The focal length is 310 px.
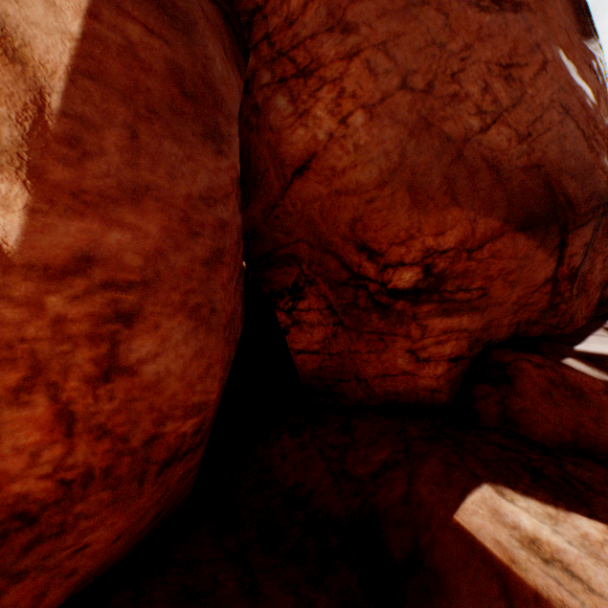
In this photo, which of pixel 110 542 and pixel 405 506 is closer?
pixel 110 542

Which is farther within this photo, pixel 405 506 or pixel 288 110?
pixel 288 110

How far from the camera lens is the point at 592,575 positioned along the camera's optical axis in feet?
12.4

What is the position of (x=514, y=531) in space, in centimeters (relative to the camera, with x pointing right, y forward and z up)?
(293, 425, -317)

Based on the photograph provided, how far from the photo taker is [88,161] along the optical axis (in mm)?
2446

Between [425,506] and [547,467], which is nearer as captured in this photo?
[425,506]

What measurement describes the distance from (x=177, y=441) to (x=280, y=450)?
11.3 feet

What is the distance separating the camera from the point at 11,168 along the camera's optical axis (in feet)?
6.80

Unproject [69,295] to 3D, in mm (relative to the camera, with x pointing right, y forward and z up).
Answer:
(-1814, 2375, 66)

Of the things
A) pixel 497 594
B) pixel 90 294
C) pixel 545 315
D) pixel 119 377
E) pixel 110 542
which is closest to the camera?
pixel 90 294

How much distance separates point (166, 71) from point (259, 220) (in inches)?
150

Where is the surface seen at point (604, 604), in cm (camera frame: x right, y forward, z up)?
(349, 355, -349)

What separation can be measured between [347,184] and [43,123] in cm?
429

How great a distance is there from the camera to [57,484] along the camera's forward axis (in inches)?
104

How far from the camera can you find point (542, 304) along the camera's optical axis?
7.15m

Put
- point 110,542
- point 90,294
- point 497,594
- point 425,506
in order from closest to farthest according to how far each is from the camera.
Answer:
1. point 90,294
2. point 110,542
3. point 497,594
4. point 425,506

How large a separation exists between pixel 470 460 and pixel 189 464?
472 centimetres

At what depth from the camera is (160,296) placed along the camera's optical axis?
303 centimetres

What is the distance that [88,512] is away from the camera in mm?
2934

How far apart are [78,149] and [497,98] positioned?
702 centimetres

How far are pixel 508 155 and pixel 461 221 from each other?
1617 mm

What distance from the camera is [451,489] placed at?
483cm

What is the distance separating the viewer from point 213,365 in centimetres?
377
